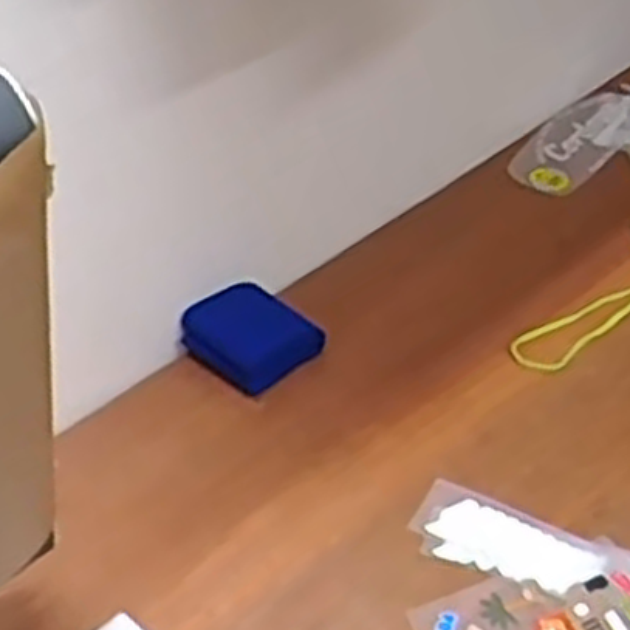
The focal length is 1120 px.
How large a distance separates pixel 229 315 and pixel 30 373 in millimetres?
513

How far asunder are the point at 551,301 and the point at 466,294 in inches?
3.97

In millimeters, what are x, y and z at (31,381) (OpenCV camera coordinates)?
(-167, 39, 671)

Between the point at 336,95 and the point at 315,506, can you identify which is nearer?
the point at 315,506

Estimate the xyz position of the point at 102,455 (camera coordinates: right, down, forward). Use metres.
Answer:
(-0.199, 0.133, 1.068)

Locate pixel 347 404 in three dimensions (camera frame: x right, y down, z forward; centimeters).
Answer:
(3.3, 9.1, 112.7)

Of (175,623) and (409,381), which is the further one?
(409,381)

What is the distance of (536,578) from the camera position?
96.4 cm

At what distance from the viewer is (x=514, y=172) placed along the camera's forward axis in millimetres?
1412

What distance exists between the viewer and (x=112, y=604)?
0.97m

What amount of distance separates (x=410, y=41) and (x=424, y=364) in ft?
1.40

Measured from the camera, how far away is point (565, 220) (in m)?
1.35

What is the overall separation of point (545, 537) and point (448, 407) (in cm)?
18.4

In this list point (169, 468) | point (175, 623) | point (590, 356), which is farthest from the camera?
point (590, 356)

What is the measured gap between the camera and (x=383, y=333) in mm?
1214

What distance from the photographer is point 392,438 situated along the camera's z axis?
3.584 ft

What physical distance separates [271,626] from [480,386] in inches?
13.41

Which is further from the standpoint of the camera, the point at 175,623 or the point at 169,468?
the point at 169,468

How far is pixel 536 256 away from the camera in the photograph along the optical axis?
1334 mm

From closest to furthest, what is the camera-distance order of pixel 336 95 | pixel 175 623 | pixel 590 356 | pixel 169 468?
pixel 175 623 → pixel 169 468 → pixel 590 356 → pixel 336 95

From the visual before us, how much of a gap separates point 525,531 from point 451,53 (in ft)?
2.10

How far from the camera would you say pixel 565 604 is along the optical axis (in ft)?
3.09

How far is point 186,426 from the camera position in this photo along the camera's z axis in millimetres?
1111
